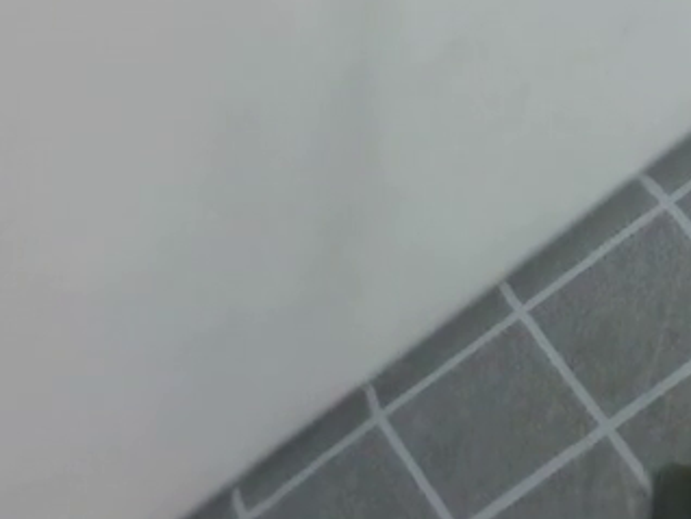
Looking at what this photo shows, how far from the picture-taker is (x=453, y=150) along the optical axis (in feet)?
1.192

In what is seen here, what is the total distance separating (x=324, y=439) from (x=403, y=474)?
0.100ft

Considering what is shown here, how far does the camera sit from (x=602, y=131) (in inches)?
15.21

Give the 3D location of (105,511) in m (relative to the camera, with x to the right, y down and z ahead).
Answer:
(-0.073, 0.077, 0.405)

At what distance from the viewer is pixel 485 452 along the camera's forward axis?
38.7 centimetres

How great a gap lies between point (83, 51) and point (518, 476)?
17.4 centimetres

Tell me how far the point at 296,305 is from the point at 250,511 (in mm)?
78

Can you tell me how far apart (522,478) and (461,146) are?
0.097 meters

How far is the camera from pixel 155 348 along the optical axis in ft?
1.198

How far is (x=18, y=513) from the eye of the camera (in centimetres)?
38.8

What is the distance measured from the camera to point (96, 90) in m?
0.304

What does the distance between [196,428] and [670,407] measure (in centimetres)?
13.9

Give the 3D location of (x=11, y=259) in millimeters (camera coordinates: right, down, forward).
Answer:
(-81, 0, 324)

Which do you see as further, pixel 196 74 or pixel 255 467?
pixel 255 467

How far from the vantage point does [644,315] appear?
38.2 cm

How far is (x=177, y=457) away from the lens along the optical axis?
0.401m

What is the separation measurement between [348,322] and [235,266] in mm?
50

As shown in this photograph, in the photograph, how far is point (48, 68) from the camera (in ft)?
0.971

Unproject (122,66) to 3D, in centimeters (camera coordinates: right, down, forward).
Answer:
(-5.1, -4.4, 30.3)
